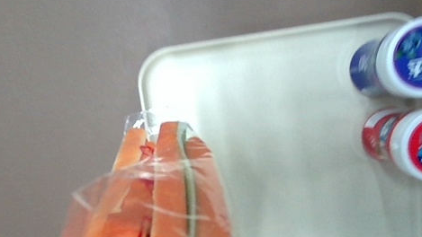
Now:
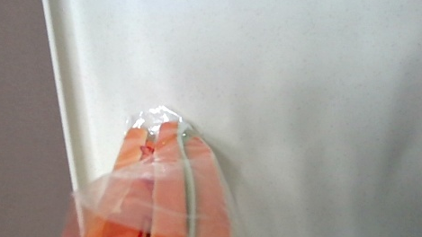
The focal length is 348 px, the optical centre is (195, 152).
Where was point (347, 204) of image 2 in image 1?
[305, 197]
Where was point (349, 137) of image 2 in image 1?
[304, 161]
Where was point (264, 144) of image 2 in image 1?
[259, 166]
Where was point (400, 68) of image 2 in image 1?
[329, 125]
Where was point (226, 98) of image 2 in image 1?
[238, 142]
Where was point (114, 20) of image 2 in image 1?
[176, 101]
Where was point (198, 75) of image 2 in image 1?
[222, 130]
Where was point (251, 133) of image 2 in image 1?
[252, 160]
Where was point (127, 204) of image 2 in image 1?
moved
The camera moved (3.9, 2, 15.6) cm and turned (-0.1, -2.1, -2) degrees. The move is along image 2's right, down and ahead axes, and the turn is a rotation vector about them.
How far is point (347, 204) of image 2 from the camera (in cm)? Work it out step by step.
Same point in image 1: (305, 197)
Lens distortion: small
Corrected for the turn = (305, 197) rotated by (0.1, 2.1, 2) degrees = (318, 201)
Shift in x = 318 − 347 = -29 px
Pixels from centre = 318 − 195 = 123 px
Depth = (focal length × move right − pixels from centre × move ahead) ÷ shift = (348 × 3.9 − 123 × 15.6) ÷ (-29) = (1357.2 − 1918.8) ÷ (-29) = -561.6 ÷ (-29) = 19.4 cm
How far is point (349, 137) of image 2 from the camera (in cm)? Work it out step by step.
Same point in image 1: (304, 161)
Lens distortion: small
Corrected for the turn = (304, 161) rotated by (0.1, 2.1, 2) degrees = (318, 165)
Shift in x = 318 − 349 = -31 px
Pixels from centre = 318 − 195 = 123 px
Depth = (focal length × move right − pixels from centre × move ahead) ÷ shift = (348 × 3.9 − 123 × 15.6) ÷ (-31) = (1357.2 − 1918.8) ÷ (-31) = -561.6 ÷ (-31) = 18.1 cm
